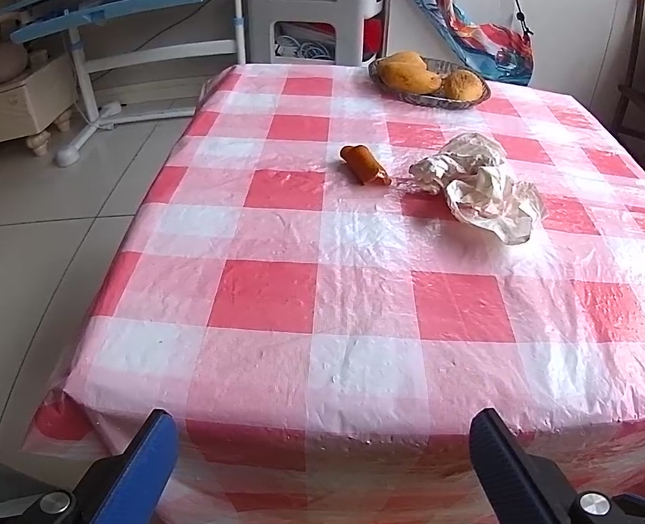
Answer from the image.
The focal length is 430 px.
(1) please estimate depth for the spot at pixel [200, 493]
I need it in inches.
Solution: Approx. 10.1 in
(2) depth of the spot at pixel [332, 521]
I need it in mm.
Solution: Approx. 313 mm
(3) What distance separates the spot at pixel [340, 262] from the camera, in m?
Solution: Approx. 0.263 m
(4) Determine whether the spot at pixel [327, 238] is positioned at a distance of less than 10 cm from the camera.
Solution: No
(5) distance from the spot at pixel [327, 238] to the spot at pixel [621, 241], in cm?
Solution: Approx. 24.4 cm
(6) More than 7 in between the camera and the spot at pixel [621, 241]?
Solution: Yes
